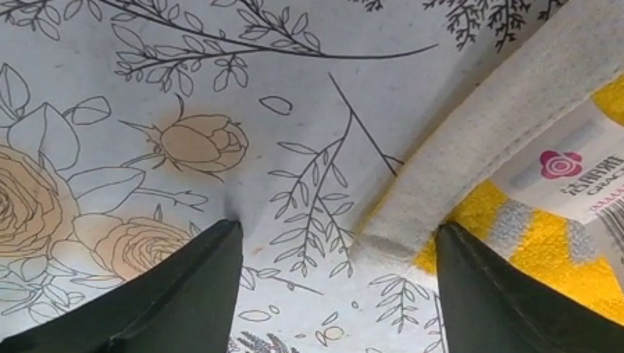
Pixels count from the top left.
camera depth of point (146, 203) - 14.7 centimetres
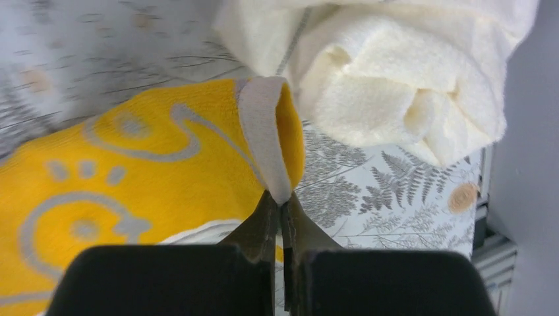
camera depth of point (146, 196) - 21.8 centimetres
